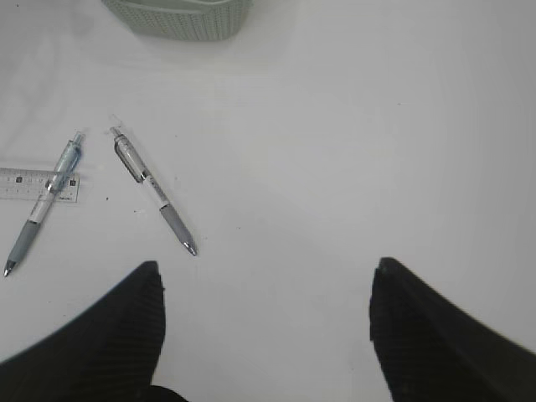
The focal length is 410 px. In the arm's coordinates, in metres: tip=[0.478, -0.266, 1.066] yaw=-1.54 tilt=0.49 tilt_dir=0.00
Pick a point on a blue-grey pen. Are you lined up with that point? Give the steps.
Blue-grey pen: at (69, 158)
Where the gripper would land: (254, 229)
Offset right in the picture ≈ -0.181 m
Offset up in the picture ≈ 0.070 m
Picture right, in the arm's axes = (cos(yaw), sin(yaw)) = (cos(-1.54), sin(-1.54)) = (0.031, -1.000)
Picture up, in the arm's axes = (-sin(yaw), cos(yaw)) = (1.000, 0.031)
Move = offset right × picture right + offset up × picture up = -0.181 × (0.031, -1.000) + 0.070 × (1.000, 0.031) = (0.064, 0.183) m
New position = tip + move = (0.478, -0.266) + (0.064, 0.183) = (0.542, -0.083) m
Length of the move = √(0.064² + 0.183²) = 0.194 m
Lined up (within 0.02 m)? 0.194 ≥ 0.02, so no
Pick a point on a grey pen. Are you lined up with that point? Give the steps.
Grey pen: at (126, 151)
Where the gripper would land: (254, 229)
Offset right in the picture ≈ -0.125 m
Offset up in the picture ≈ 0.077 m
Picture right, in the arm's axes = (cos(yaw), sin(yaw)) = (cos(-1.54), sin(-1.54)) = (0.031, -1.000)
Picture up, in the arm's axes = (-sin(yaw), cos(yaw)) = (1.000, 0.031)
Move = offset right × picture right + offset up × picture up = -0.125 × (0.031, -1.000) + 0.077 × (1.000, 0.031) = (0.073, 0.127) m
New position = tip + move = (0.478, -0.266) + (0.073, 0.127) = (0.551, -0.139) m
Length of the move = √(0.073² + 0.127²) = 0.146 m
Lined up (within 0.02 m)? 0.146 ≥ 0.02, so no
